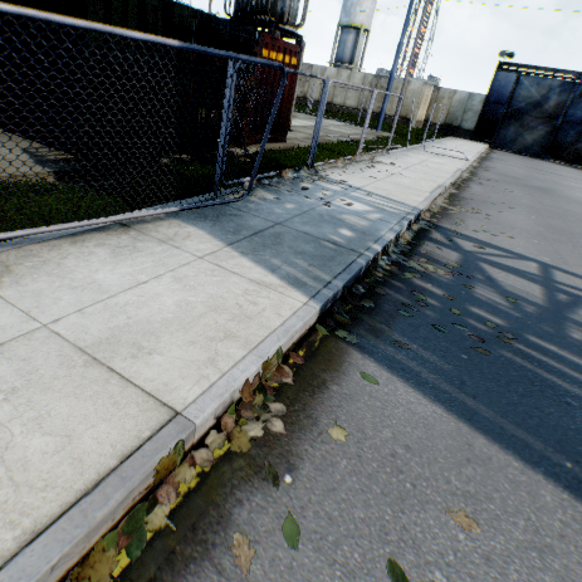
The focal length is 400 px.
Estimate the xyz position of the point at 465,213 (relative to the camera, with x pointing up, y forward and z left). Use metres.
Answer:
(1.93, 9.84, -4.22)

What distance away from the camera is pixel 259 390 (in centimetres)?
313

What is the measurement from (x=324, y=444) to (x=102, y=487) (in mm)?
1412

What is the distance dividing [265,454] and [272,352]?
2.69 ft

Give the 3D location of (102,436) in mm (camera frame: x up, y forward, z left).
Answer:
(-810, 2307, 1067)

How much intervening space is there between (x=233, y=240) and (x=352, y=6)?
2099 inches

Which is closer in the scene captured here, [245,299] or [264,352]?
[264,352]

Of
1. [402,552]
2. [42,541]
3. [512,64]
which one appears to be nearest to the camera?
[42,541]

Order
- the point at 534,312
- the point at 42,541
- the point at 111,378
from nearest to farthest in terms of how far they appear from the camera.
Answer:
the point at 42,541 < the point at 111,378 < the point at 534,312

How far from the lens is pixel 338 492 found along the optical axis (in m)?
2.57

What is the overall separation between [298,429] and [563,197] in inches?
635

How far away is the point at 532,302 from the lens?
5.74m

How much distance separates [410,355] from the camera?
4.01 metres

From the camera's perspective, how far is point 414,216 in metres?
7.91

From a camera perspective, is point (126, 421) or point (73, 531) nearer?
point (73, 531)

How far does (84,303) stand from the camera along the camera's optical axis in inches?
131

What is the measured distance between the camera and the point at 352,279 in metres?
4.99

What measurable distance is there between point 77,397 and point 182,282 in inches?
65.3

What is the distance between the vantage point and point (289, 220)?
6237 millimetres

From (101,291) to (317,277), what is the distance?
2.29 m

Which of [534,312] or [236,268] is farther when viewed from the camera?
[534,312]

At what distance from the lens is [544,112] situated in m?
30.7

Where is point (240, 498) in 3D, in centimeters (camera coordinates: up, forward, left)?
(-116, 240, 29)
